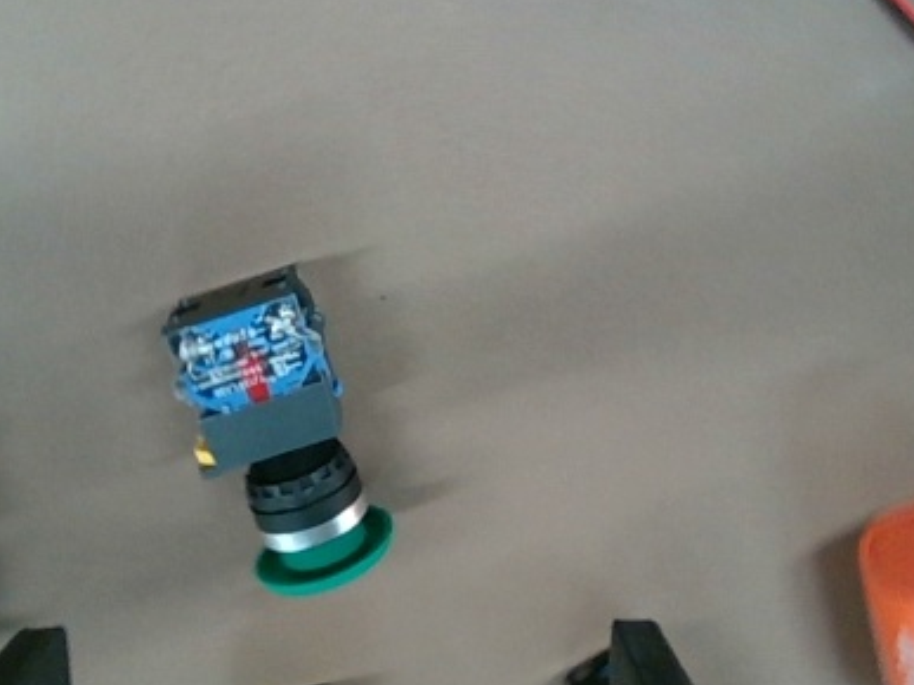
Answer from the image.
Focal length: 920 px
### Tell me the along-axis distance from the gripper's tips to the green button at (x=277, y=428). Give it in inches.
2.4 in

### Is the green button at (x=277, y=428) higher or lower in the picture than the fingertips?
higher

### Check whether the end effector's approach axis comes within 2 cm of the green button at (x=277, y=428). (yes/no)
no

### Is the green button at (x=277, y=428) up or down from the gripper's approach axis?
up

